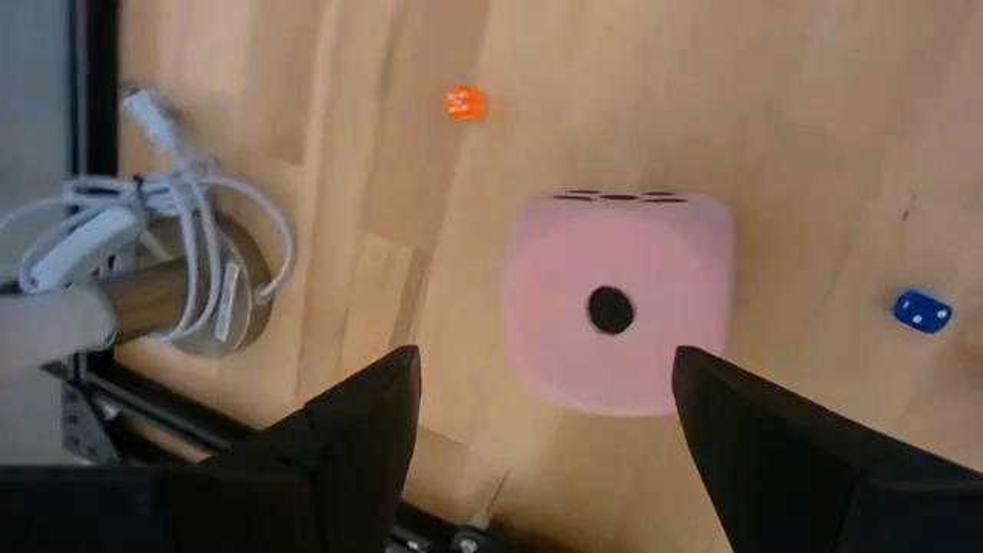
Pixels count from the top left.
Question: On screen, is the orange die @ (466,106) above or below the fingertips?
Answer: Above.

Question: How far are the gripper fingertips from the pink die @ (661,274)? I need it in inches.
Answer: Around 2.9 inches.

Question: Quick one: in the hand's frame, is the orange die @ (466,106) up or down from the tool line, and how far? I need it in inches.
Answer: Up by 2.1 inches.

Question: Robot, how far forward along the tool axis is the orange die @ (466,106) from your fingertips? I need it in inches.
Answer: Around 6.3 inches.

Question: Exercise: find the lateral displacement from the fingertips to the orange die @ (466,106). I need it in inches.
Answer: Left by 1.0 inches.

